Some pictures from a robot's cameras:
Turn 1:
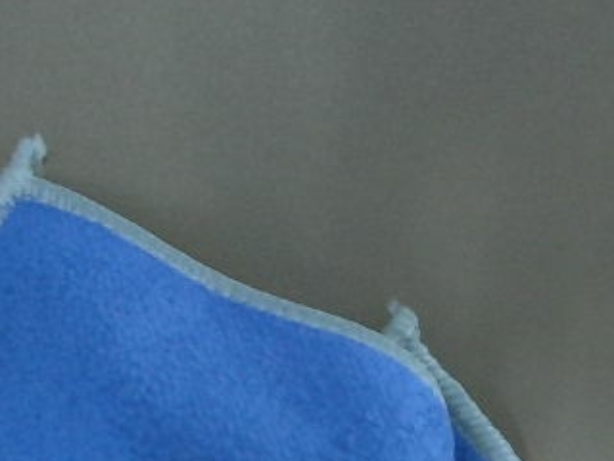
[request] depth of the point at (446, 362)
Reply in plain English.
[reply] The point at (446, 362) sits about 19.9 cm away.
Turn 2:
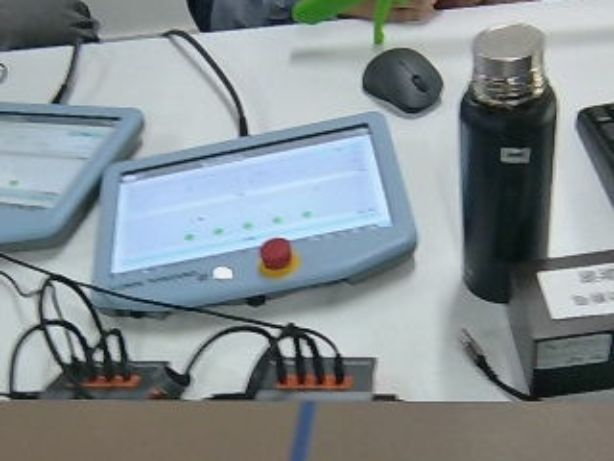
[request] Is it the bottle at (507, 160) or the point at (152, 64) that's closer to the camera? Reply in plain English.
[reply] Closer: the bottle at (507, 160)
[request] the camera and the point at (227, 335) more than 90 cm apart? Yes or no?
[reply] No
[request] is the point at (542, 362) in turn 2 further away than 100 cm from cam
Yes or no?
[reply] No
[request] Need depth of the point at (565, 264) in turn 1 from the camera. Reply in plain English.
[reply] Estimated at 19.9 cm.
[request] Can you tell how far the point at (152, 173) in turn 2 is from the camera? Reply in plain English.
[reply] That's 85.3 cm.
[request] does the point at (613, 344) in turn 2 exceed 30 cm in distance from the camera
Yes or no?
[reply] Yes
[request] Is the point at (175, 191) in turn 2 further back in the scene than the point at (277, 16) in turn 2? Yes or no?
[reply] No
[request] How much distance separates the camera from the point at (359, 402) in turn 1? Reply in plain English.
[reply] Somewhere near 17.5 cm.
